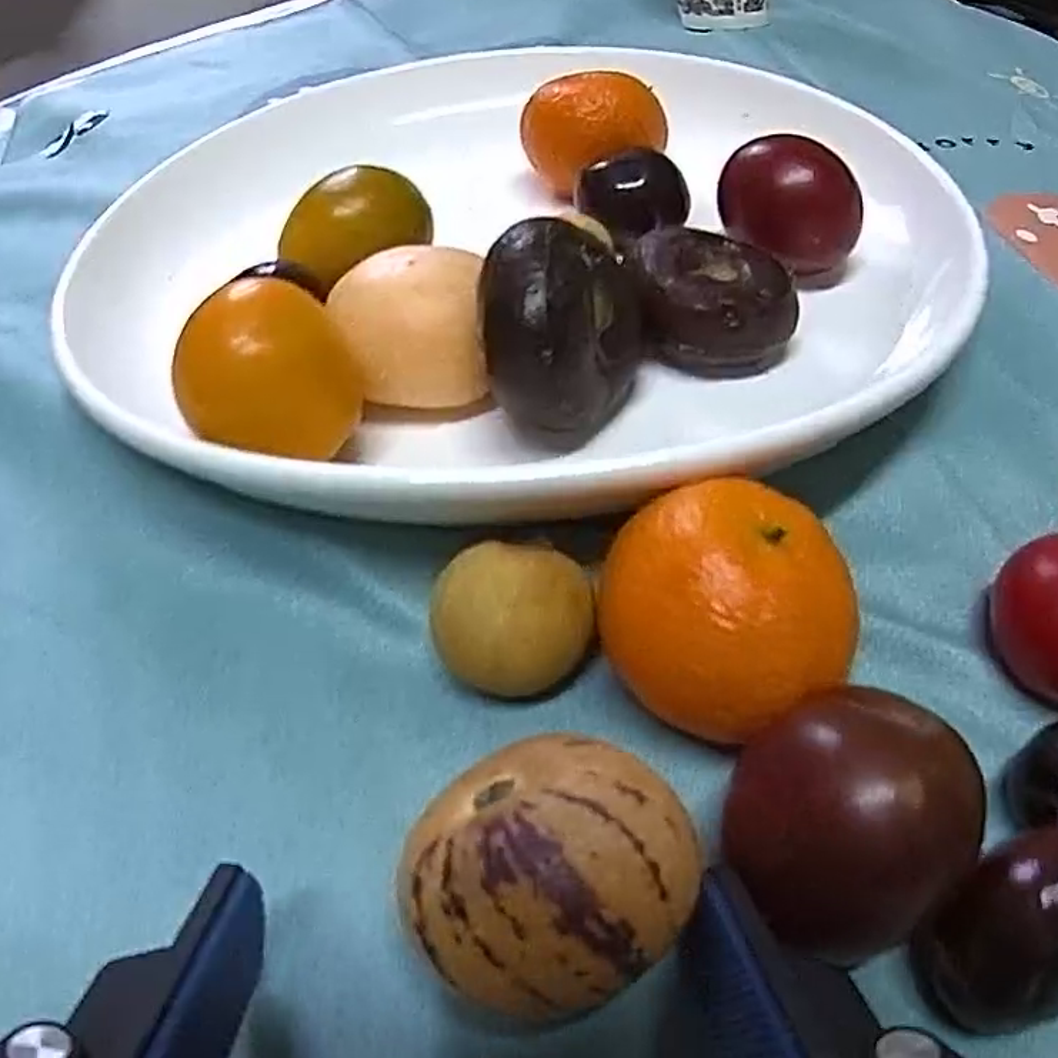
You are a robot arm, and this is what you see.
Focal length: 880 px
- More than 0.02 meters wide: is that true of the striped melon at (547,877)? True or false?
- True
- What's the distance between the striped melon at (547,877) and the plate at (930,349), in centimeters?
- It comes to 13 centimeters.
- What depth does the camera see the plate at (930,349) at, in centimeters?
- Estimated at 15 centimeters.
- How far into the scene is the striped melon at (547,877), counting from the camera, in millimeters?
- The depth is 99 millimeters.
